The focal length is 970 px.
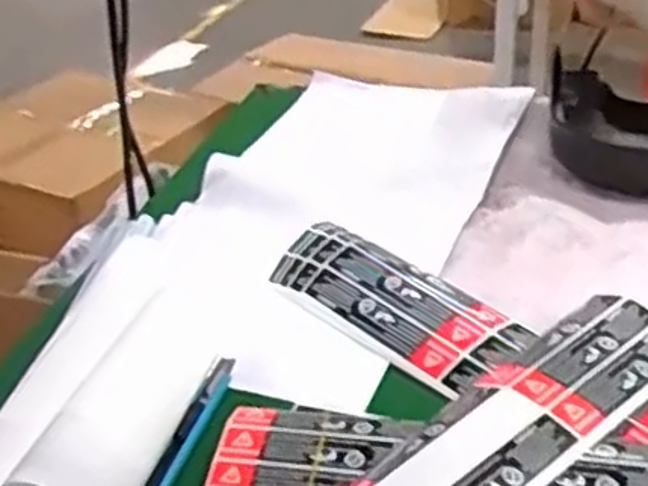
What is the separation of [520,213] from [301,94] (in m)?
0.340

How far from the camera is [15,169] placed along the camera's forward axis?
7.818 feet

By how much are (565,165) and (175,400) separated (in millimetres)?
385

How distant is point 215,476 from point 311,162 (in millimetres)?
386

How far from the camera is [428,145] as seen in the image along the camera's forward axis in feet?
2.807

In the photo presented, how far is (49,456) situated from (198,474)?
0.259 ft

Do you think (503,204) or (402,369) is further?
(503,204)

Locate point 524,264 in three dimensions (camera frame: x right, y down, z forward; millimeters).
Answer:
(132, 15, 650)

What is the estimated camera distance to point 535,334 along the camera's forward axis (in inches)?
23.22

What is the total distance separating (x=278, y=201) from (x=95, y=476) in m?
0.332

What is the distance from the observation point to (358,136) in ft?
2.847

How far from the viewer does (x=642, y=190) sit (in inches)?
29.24

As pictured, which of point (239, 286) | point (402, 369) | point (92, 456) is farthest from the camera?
point (239, 286)

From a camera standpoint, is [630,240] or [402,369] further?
[630,240]

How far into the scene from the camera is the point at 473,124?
871mm

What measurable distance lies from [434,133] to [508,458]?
0.439 meters

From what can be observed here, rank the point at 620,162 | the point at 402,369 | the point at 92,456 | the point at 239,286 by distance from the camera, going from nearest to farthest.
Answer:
the point at 92,456 → the point at 402,369 → the point at 239,286 → the point at 620,162

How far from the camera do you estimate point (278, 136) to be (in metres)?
0.887

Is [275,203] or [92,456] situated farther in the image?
[275,203]

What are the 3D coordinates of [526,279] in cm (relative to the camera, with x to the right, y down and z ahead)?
(13.0, 2.4, 63.6)

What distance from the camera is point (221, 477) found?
0.499 m

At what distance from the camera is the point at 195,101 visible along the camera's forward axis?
2726mm

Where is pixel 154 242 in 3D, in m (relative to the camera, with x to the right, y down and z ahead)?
(-0.121, -0.001, 0.687)
